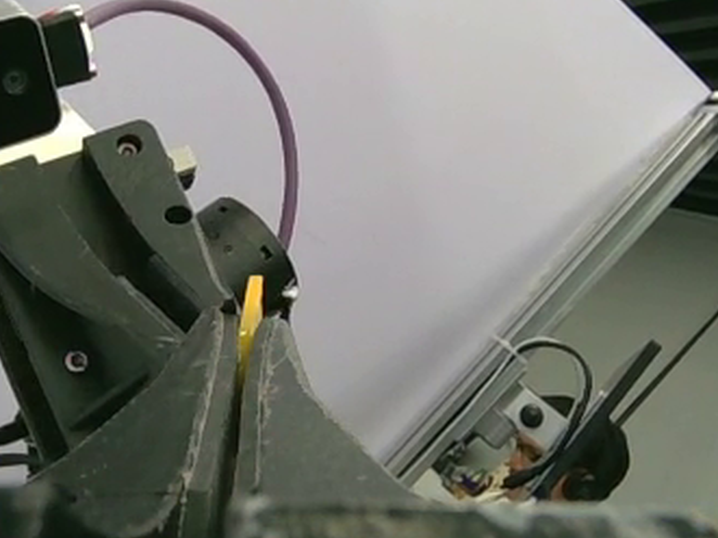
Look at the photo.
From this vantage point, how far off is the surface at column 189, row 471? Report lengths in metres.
0.08

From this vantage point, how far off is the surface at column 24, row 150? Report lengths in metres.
0.27

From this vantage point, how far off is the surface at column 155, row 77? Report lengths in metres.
0.77

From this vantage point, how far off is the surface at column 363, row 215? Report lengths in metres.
0.83

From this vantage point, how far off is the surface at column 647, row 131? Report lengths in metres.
0.87

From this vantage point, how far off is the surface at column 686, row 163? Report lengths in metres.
0.85

